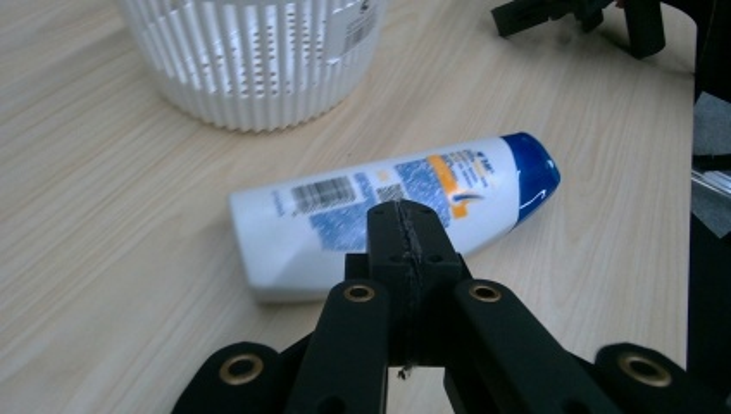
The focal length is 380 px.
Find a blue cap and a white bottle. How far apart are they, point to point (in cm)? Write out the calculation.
Blue cap: pixel (538, 176), depth ~ 19.4 cm
White bottle: pixel (485, 178), depth ~ 18.4 cm
Difference across the image ~ 3.1 cm
Depth difference = 19.4 - 18.4 = 1.0 cm
Straight-line distance = sqrt(difference across the image**2 + depth difference**2) = sqrt(3.1**2 + 1.0**2) = 3.3 cm
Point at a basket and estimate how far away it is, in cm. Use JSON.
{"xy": [257, 62], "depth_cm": 17.7}
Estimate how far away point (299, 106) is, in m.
0.21
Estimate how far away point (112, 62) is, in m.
0.23
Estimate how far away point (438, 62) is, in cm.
28.4
